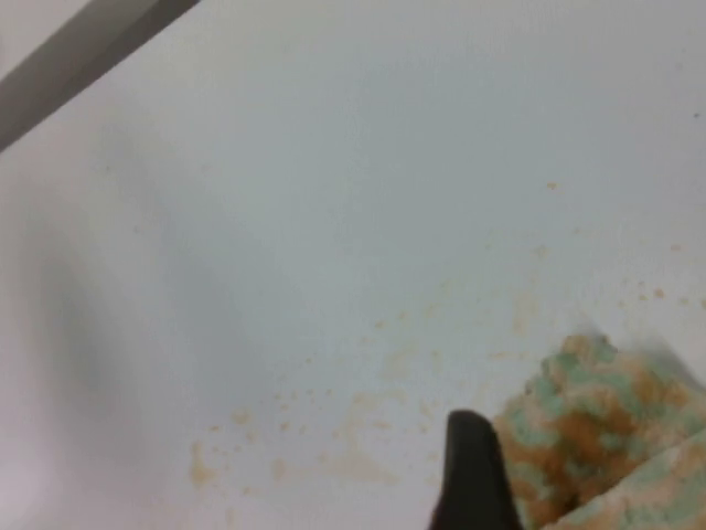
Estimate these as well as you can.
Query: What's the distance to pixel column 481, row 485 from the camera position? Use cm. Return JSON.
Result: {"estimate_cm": 8.6}
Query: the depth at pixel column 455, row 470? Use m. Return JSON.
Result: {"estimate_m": 0.090}
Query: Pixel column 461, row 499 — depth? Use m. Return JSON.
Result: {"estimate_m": 0.083}
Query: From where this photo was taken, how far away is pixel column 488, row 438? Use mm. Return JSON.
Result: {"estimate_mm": 101}
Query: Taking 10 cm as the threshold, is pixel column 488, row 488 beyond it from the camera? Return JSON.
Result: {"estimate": false}
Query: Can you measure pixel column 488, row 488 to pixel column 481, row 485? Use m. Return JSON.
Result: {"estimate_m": 0.001}
